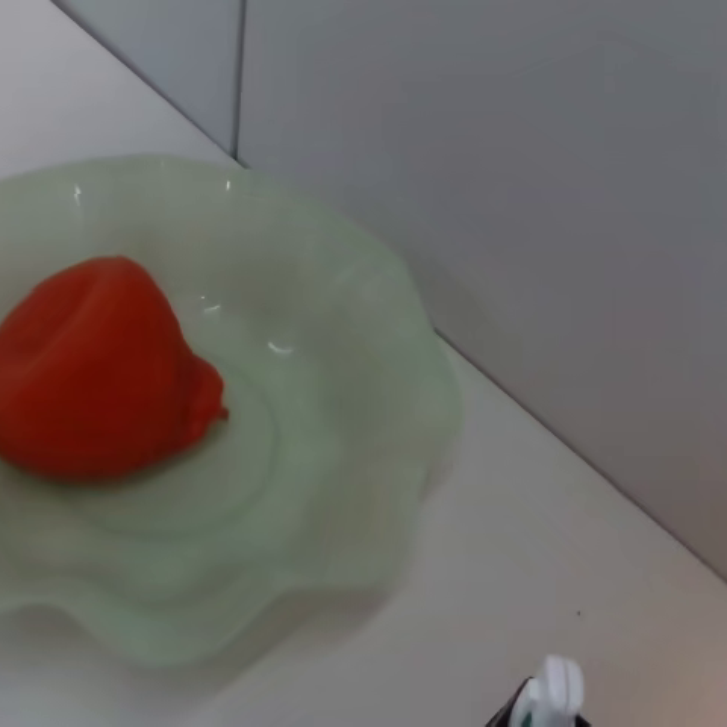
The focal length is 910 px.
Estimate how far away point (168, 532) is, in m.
0.348
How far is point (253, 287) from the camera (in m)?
0.410
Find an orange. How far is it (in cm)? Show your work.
Location: (82, 371)
Edges: (24, 299), (142, 468)
Size in pixels = √((142 - 24)² + (468 - 299)²) = 206 px
Physical size ≈ 7.7 cm
Distance from the camera = focal length · physical size / size in pixels = 910 · 7.7 / 206 = 34.0 cm
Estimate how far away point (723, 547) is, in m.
0.383
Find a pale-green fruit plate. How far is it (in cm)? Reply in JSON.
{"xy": [364, 456], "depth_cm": 36.2}
